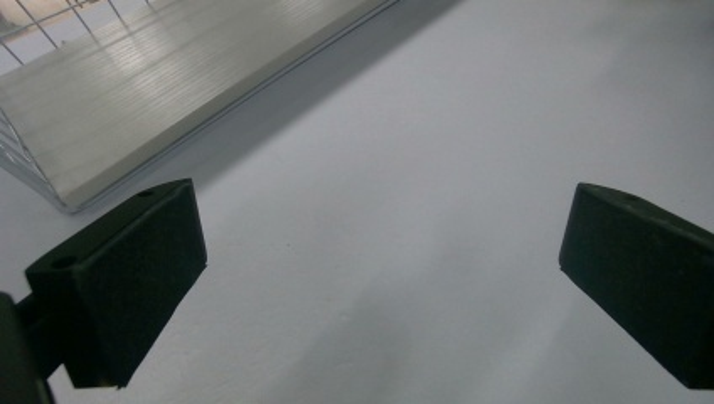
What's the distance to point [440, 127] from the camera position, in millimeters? 207
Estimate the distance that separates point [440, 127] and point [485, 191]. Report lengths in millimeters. 49
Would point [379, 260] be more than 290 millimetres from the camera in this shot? No
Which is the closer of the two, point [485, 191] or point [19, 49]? point [485, 191]
